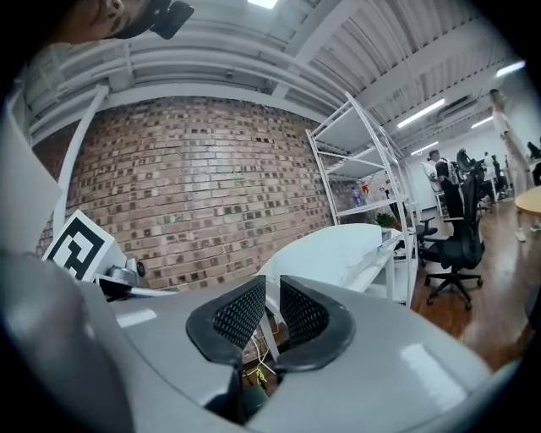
Tell me the distance between the camera and pixel (191, 134). (Unit: meters) Number only.
0.784
Pixel (273, 274) is less than 0.81 meters from camera, true? Yes or no?
Yes
I want to know how far pixel (186, 178) is from the camera. (Unit: meters) Number only.
0.727
Figure out whether pixel (215, 309) or pixel (281, 122) is nearer the camera.
pixel (215, 309)
Report the depth value at pixel (210, 187). (Unit: meters) Number only.
0.786
At what distance from the camera does pixel (265, 149) appear in meters? Number only.
1.053
How distant is pixel (273, 274) from pixel (186, 178) in meters? Number only.
0.783
Pixel (281, 122) to pixel (215, 309), how far in meters? Number only.
1.587
